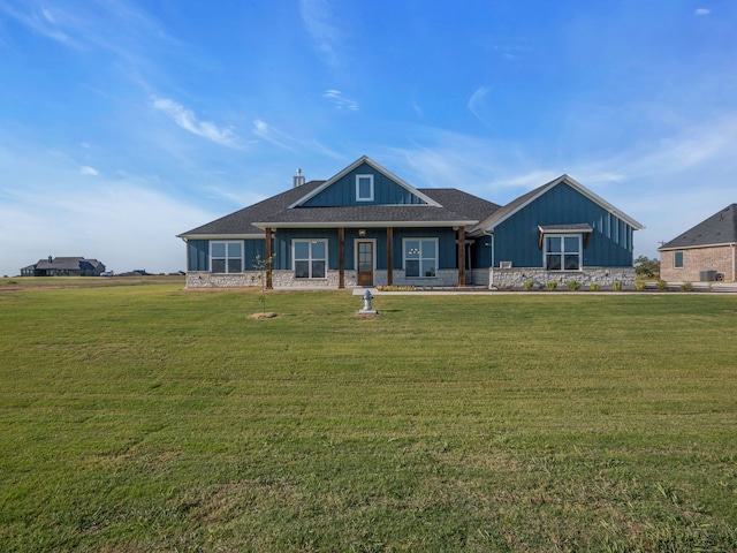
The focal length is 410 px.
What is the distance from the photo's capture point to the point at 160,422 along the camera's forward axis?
4.91 meters

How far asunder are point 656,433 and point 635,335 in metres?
5.18

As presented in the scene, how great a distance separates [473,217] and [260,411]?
20007mm

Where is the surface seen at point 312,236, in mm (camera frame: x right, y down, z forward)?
(-2804, -1994, 20578)

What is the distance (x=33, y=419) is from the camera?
4.97 metres

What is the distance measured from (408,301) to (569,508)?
1065 cm

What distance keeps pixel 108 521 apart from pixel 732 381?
815cm

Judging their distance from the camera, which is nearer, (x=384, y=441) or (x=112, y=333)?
(x=384, y=441)

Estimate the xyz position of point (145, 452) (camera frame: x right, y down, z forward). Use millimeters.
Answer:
(-2262, 1782, 4160)

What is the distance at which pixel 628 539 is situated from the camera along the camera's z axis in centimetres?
283

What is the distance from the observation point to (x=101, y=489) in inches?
138

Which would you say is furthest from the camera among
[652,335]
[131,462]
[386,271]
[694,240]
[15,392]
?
[694,240]

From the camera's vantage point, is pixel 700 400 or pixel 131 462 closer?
pixel 131 462

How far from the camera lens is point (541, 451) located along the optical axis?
162 inches

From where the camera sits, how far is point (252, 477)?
3646 millimetres

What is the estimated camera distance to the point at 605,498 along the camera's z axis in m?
3.30

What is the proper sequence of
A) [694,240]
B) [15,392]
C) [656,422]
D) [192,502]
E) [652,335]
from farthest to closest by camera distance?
[694,240] > [652,335] > [15,392] > [656,422] > [192,502]

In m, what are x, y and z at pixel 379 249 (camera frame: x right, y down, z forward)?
(0.55, -1.35, 20.42)

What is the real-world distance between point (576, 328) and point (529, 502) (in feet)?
23.8

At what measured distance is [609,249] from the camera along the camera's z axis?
19016mm

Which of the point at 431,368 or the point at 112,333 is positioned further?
the point at 112,333

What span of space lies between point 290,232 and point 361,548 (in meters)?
18.7

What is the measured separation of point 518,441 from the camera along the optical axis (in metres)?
4.32
